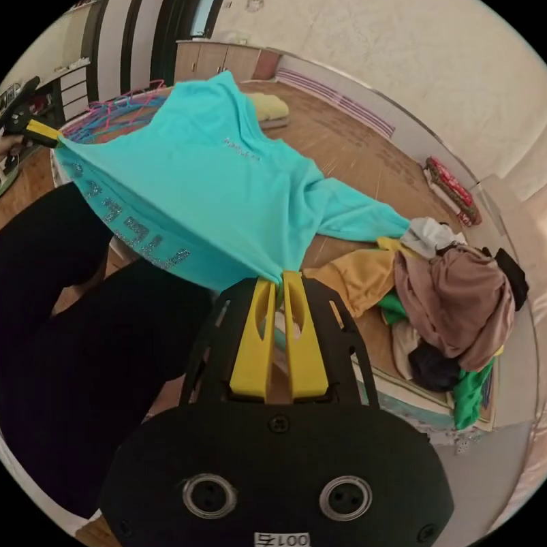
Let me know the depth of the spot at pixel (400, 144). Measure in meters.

roughly 1.245 meters

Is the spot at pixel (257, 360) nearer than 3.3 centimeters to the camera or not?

nope

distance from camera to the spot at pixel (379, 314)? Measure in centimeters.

roughly 34.1 centimeters

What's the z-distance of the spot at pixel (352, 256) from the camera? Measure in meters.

roughly 0.333 meters

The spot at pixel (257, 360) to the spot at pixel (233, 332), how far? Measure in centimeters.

roughly 1.7 centimeters

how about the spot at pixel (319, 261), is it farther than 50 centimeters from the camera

nope

